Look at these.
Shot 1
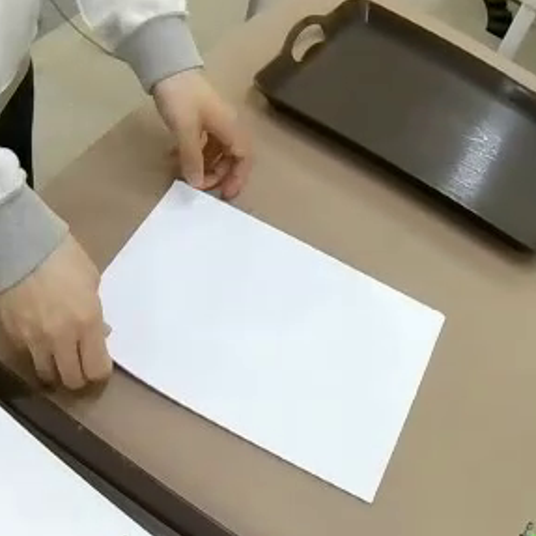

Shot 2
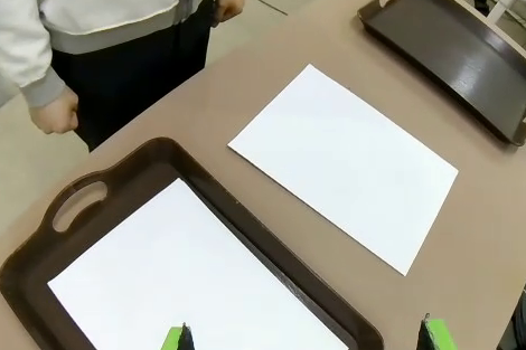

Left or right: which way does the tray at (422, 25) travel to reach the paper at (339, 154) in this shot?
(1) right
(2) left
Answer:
(2) left
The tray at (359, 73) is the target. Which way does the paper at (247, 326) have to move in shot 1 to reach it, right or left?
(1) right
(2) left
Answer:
(1) right
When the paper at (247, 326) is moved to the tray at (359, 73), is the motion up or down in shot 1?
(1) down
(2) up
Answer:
(2) up
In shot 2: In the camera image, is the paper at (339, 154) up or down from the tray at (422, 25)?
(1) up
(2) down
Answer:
(2) down
